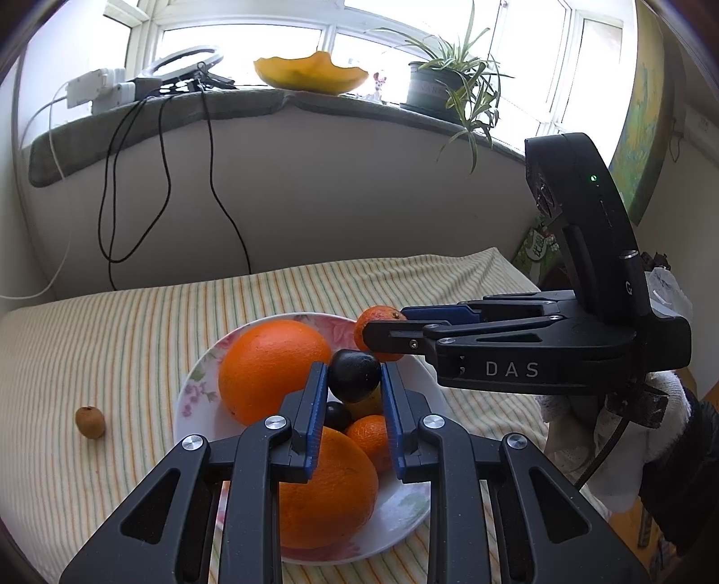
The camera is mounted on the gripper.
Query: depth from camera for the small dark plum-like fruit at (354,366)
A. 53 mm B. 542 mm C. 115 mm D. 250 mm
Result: C
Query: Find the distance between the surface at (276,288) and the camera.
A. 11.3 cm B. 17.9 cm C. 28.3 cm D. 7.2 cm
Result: C
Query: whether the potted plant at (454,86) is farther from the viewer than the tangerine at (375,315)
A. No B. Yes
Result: B
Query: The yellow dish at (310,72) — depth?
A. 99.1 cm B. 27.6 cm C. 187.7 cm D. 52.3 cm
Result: B
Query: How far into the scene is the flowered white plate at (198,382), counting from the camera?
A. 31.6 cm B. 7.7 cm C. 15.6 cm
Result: C
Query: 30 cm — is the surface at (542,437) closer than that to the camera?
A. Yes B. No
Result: A
